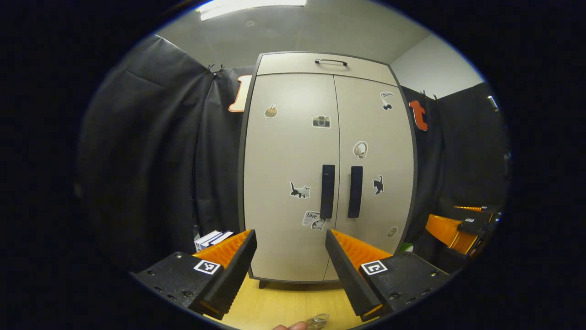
how far away is the spot at (277, 135) from the camera in this shot
(Unit: inches)
14.2
Depth to the spot at (247, 59), please. (Unit: inches)
28.0
Let me check the distance from the spot at (207, 197) to the spot at (207, 165). (Unit: inches)
8.0
Of the spot at (207, 197) and the spot at (280, 140), which has the smaller depth?
spot at (280, 140)
Based on this photo, what's the distance between the spot at (339, 79) and the spot at (326, 274)? (Unit: inches)
27.5
Work out how far the spot at (339, 79) is from the camera's viewpoint. (Unit: inches)
13.9
